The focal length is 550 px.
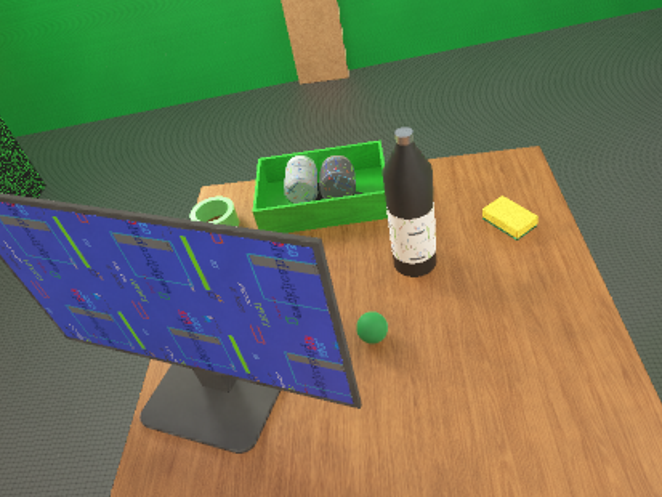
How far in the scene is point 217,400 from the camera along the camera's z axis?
95.1cm

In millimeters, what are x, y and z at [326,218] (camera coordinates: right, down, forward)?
(-10, -67, 1215)

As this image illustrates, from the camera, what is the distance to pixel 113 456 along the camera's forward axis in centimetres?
181.9

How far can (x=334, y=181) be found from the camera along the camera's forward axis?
1205mm

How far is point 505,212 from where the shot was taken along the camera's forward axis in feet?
3.706

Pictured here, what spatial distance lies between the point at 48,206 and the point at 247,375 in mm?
370

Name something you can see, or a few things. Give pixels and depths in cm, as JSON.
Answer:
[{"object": "sponge", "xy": [510, 217], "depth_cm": 111.7}, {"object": "monitor", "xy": [181, 307], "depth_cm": 77.5}, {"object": "jar", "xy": [337, 178], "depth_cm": 120.0}]

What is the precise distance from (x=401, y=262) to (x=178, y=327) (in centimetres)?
44.5

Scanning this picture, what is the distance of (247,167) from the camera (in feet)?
9.390

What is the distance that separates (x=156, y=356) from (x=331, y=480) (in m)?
0.347

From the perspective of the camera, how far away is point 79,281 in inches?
32.60

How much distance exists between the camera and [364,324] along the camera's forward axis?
3.138 ft

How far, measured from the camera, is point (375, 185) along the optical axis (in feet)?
4.286

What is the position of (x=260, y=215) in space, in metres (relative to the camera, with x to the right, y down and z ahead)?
(-0.153, -0.073, 1.202)

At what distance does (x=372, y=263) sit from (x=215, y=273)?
50.0 cm
